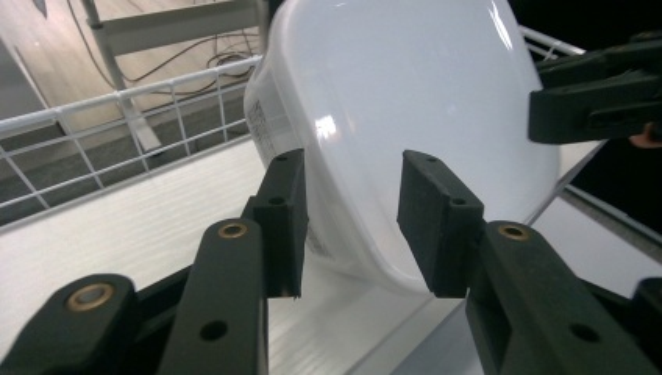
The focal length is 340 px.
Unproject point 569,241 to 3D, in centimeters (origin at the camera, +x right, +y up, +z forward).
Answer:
(32.0, -7.3, 44.8)

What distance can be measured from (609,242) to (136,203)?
0.56 metres

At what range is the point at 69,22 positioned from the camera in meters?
2.05

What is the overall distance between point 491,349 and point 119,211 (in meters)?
0.18

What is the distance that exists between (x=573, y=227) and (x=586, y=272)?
0.07 metres

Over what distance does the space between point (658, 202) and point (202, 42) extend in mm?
2166

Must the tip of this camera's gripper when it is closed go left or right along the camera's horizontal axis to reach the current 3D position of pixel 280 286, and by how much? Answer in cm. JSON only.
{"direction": "left", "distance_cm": 2.3}

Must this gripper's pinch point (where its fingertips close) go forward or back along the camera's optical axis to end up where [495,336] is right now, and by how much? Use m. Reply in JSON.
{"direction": "back", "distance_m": 0.047}

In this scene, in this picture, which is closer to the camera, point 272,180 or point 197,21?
point 272,180

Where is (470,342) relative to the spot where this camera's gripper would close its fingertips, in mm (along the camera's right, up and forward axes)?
(135, -154, 234)

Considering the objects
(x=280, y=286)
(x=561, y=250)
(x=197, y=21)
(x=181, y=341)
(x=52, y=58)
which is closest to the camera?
(x=181, y=341)

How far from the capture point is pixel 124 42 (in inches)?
53.59

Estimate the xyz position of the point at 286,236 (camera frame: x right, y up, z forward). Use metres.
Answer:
(-0.010, -0.012, 0.080)

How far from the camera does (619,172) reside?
91.5 centimetres

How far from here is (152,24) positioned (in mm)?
1374

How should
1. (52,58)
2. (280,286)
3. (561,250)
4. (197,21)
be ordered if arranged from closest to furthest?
1. (280,286)
2. (561,250)
3. (197,21)
4. (52,58)

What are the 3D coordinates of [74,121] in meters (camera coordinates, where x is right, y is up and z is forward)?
(-1.109, 0.286, 1.456)

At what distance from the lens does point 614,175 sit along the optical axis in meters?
0.93

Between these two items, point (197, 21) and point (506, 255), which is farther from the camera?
point (197, 21)

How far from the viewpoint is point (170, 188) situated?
0.634ft

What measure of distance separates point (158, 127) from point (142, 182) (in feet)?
4.80

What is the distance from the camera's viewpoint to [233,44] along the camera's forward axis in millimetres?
1956

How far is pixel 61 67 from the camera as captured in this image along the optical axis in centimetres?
171.7

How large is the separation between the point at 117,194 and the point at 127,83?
1782 mm

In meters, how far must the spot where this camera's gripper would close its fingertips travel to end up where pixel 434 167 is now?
0.03

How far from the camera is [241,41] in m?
1.97

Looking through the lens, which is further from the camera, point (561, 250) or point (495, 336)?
point (561, 250)
